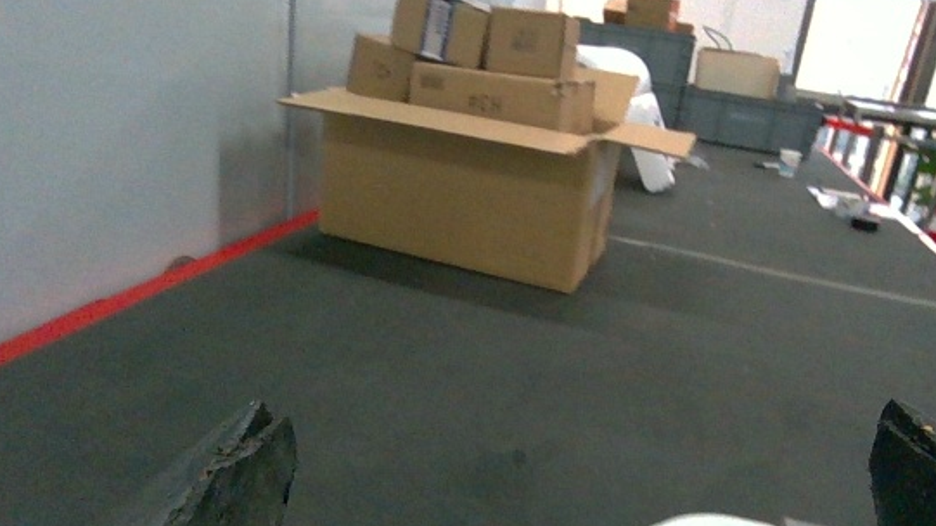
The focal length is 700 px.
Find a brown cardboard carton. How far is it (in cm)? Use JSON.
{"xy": [547, 102], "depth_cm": 107.7}
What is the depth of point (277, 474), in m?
0.093
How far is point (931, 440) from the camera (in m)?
0.088
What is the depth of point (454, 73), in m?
1.120
